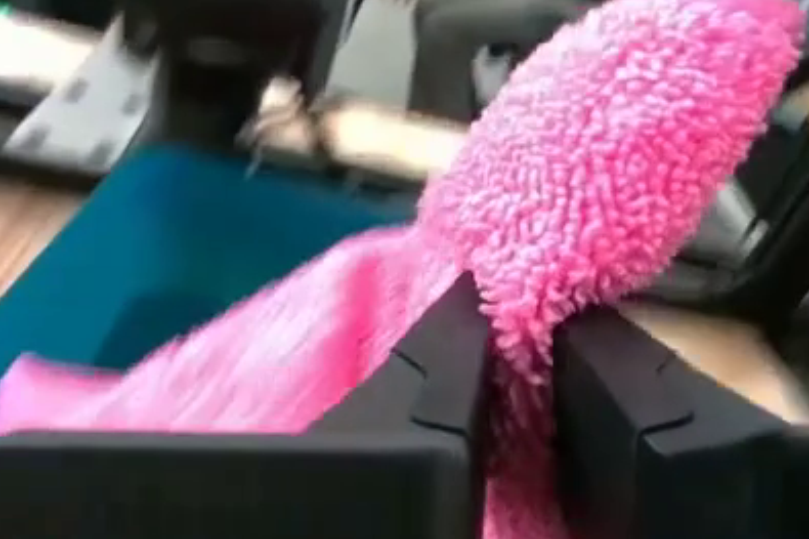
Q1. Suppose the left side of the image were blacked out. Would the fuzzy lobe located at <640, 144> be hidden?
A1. no

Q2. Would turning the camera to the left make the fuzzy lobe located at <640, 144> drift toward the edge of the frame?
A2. yes

